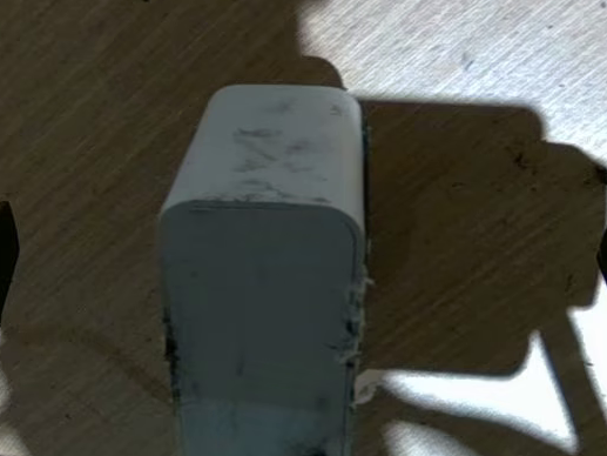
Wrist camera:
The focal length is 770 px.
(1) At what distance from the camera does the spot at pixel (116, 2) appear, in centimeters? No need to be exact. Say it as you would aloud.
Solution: fifteen centimetres
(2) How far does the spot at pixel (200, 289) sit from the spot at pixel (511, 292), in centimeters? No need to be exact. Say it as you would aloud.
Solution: eight centimetres
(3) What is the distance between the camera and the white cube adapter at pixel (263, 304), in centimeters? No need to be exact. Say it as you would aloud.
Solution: ten centimetres
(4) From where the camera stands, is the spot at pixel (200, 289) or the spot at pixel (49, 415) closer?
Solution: the spot at pixel (200, 289)
